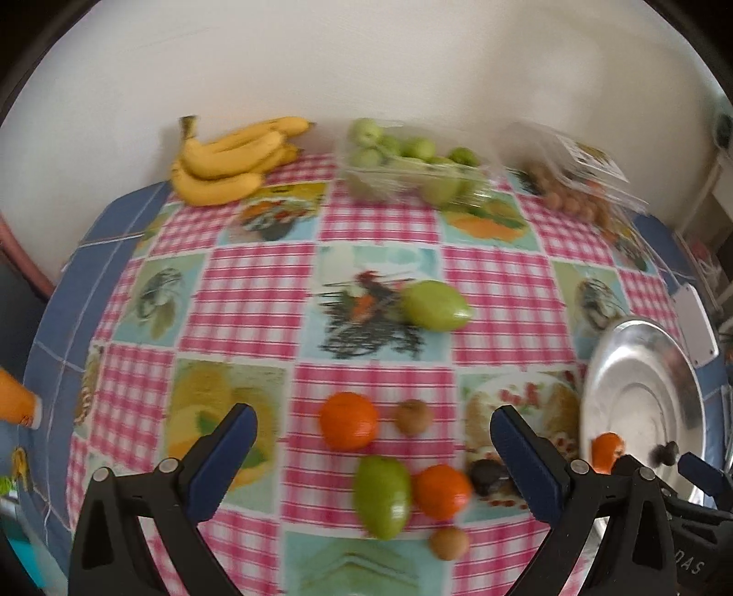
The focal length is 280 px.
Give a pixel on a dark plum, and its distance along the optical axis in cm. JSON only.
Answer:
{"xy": [487, 477], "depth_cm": 15.4}

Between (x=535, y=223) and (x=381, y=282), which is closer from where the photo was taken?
(x=381, y=282)

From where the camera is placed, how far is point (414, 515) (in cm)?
16.0

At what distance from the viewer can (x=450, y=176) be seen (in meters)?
0.25

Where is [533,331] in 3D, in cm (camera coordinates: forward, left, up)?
(22.5, -14.6, -0.8)

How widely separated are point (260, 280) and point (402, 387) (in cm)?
16.6

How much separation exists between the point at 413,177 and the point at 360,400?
217 mm

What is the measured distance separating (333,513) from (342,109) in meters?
0.46

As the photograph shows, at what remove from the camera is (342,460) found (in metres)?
0.18

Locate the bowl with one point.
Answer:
[642, 358]

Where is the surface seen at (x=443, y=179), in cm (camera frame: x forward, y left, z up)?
(25.5, -7.4, 14.7)

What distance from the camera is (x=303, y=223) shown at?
0.952 feet

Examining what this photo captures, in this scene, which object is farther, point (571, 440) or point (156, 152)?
point (156, 152)

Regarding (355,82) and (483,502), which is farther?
(355,82)

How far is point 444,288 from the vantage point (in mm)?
208

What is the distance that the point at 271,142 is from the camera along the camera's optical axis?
0.28 metres

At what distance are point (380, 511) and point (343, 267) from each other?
0.20m

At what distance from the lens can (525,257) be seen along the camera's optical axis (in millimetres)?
263

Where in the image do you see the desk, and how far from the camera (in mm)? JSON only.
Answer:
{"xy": [257, 284], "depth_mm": 254}

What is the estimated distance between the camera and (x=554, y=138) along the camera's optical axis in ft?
0.88

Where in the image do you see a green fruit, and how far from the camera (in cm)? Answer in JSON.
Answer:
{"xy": [383, 496], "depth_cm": 14.0}

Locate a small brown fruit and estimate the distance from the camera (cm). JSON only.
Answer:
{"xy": [413, 416], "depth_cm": 17.4}
